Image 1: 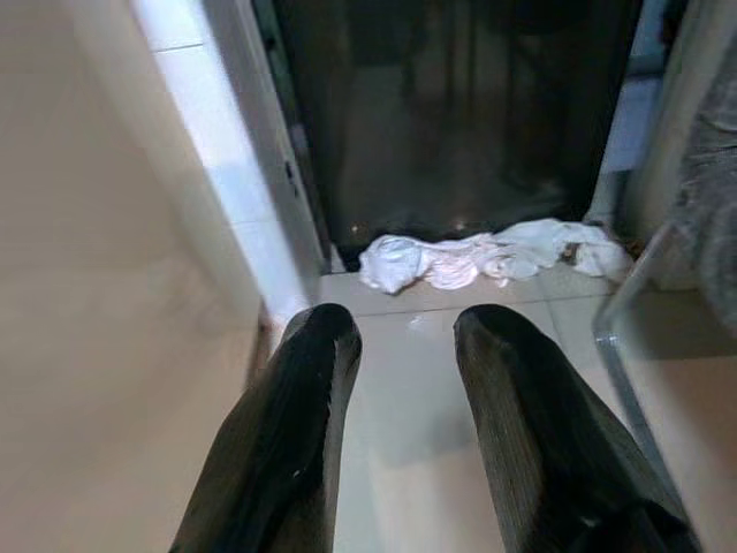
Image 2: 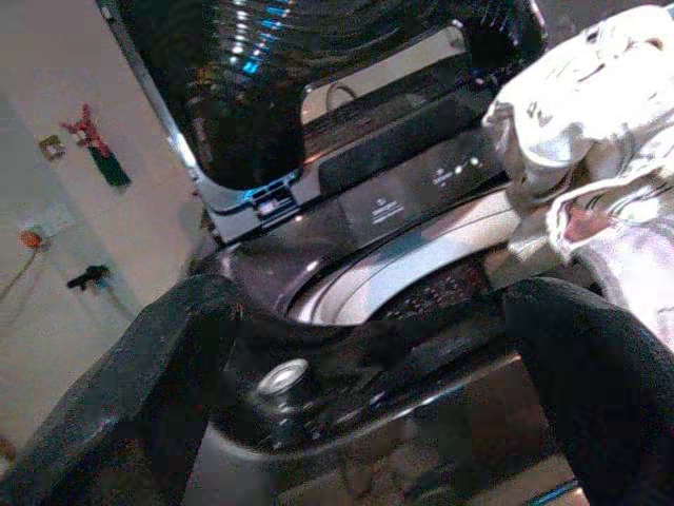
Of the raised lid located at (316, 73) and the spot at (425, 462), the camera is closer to the spot at (425, 462).
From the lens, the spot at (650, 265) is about 14cm away.
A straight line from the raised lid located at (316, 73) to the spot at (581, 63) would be 30cm long.
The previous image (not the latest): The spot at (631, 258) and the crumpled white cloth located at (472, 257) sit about 32cm from each other.
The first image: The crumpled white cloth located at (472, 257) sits 102cm from the camera.
